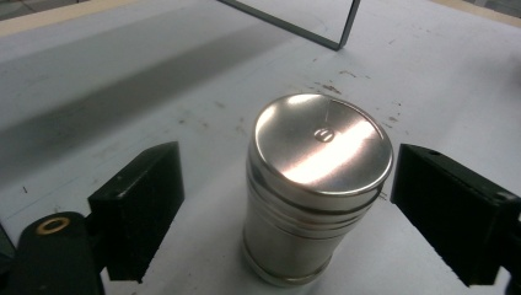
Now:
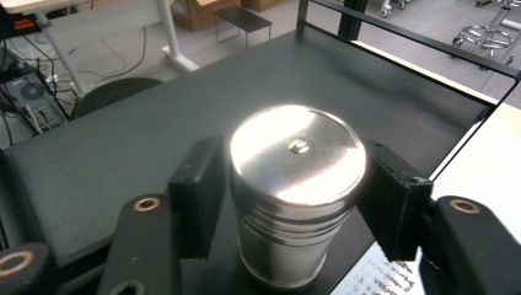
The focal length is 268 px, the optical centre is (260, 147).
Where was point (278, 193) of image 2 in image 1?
moved
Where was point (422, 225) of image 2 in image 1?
on the gripper
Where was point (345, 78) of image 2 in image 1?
out of view
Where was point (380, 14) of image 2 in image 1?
out of view
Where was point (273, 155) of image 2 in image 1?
moved
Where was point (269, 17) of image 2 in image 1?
out of view
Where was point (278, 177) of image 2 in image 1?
moved
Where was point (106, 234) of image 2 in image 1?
out of view
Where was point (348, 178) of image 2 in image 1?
moved
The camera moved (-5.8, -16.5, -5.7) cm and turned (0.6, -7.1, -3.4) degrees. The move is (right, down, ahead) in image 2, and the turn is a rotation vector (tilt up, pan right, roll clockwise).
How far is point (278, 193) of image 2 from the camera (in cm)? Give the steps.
In image 1: it moved, so can't triangulate
Depth by eye: about 6.8 cm
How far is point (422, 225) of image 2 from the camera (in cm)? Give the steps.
In image 1: it moves with the camera, so can't triangulate
Depth by eye: about 6.9 cm
